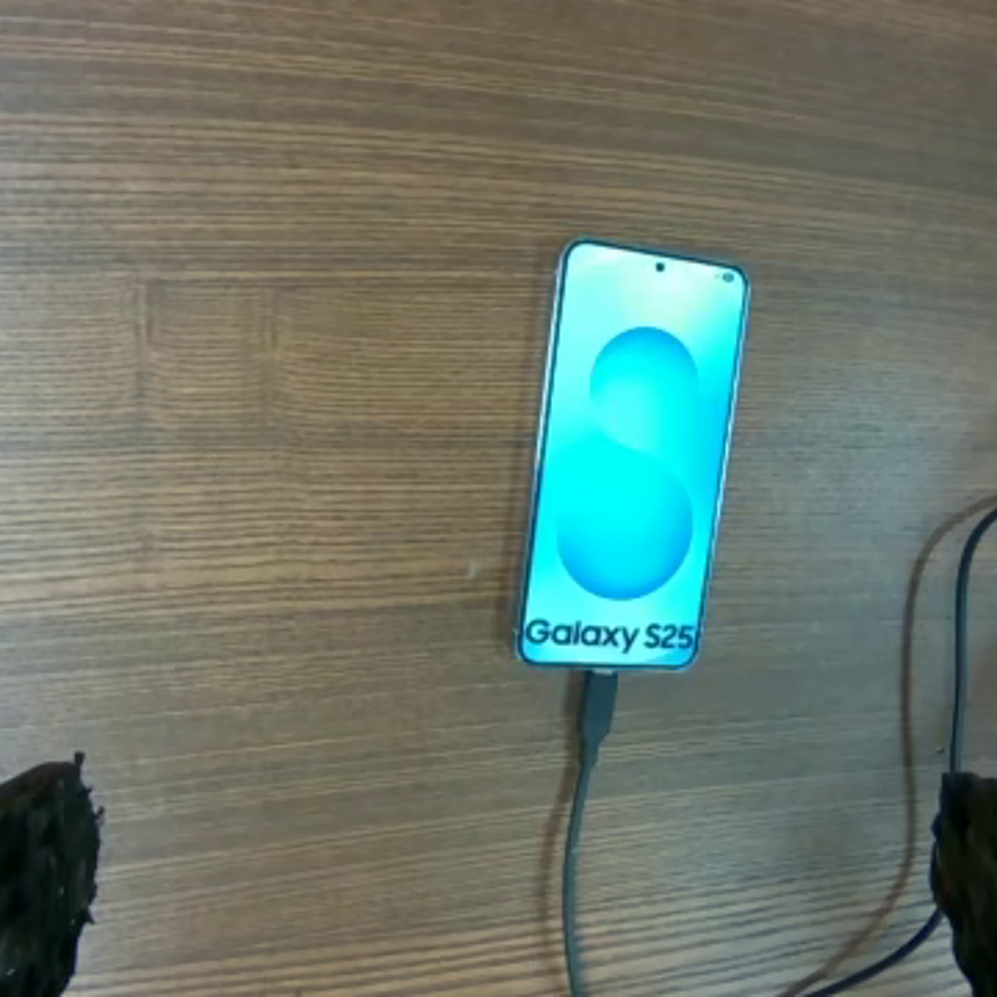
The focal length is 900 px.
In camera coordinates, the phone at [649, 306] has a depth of 12 inches.
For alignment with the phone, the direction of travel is right.
